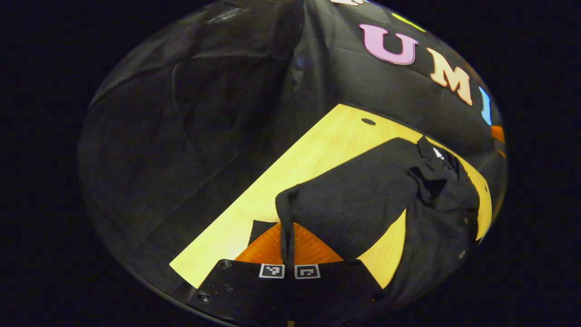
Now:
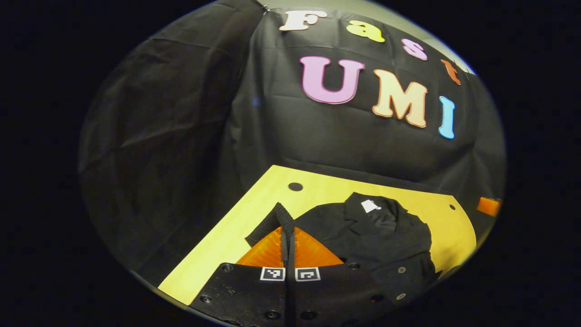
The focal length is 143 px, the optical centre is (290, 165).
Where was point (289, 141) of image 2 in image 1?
[353, 89]
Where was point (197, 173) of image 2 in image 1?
[262, 105]
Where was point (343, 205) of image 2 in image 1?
[416, 144]
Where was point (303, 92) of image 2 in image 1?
[366, 49]
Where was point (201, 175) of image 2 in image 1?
[265, 109]
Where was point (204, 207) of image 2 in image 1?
[261, 144]
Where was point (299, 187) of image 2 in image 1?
[372, 122]
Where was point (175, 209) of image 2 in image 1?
[234, 138]
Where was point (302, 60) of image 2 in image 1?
[361, 26]
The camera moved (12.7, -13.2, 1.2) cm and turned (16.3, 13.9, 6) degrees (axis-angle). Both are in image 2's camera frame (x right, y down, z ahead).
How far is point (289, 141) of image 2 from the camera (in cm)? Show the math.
Match in image 1: (353, 89)
Lens distortion: too large to triangulate
Depth by eye ≈ 73.8 cm
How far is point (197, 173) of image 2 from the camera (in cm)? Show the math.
Match in image 1: (262, 105)
Lens distortion: too large to triangulate
Depth by eye ≈ 49.2 cm
